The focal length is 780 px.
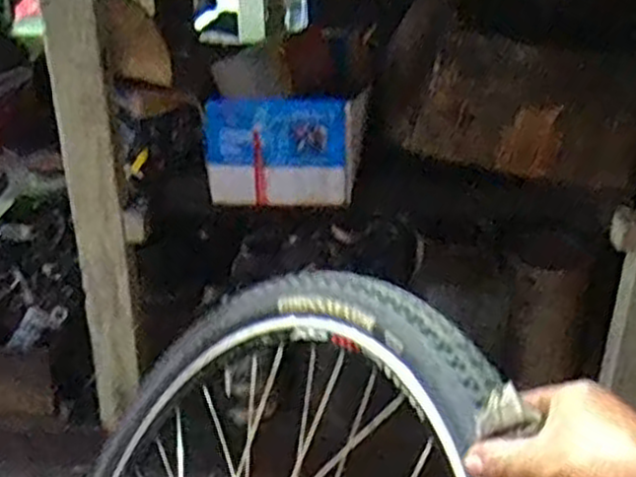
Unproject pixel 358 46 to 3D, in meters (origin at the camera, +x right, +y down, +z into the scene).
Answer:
(0.062, -0.296, 1.213)

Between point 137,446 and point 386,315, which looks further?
point 137,446

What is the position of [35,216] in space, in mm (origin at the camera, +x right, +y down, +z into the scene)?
(-473, -37, 1290)

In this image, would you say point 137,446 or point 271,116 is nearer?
point 137,446

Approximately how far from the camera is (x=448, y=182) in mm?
1129

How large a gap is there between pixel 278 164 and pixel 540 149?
33.4cm

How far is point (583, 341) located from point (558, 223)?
0.211 m

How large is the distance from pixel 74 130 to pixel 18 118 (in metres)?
0.336

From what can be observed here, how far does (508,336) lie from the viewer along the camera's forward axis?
48.70 inches

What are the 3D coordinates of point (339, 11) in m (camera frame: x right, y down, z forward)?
(0.032, -0.340, 1.174)

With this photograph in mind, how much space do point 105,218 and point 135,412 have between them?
0.859 feet

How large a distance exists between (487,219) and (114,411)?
2.017ft

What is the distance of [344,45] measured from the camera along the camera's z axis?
1217 mm

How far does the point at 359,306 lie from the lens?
0.686 metres

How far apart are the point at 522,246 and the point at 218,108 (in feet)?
1.588

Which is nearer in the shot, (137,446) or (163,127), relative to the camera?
(137,446)

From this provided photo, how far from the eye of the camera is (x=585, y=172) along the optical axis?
1.007 m

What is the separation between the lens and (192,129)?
3.473 ft

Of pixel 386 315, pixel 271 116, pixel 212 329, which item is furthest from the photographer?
pixel 271 116

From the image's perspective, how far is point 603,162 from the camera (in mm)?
992

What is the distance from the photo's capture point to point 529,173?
104.8 centimetres

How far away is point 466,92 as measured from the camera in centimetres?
98.3

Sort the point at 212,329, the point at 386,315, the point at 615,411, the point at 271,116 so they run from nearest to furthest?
1. the point at 615,411
2. the point at 386,315
3. the point at 212,329
4. the point at 271,116
